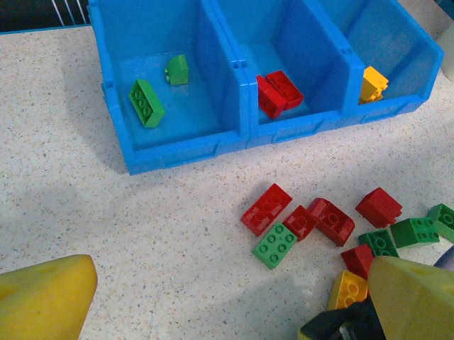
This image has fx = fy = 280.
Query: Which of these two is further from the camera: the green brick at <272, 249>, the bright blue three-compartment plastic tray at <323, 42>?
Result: The bright blue three-compartment plastic tray
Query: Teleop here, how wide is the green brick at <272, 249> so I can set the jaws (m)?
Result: About 0.032 metres
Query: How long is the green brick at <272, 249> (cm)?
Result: About 4.9 centimetres
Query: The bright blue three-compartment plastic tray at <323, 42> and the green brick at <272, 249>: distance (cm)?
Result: About 29.1 centimetres
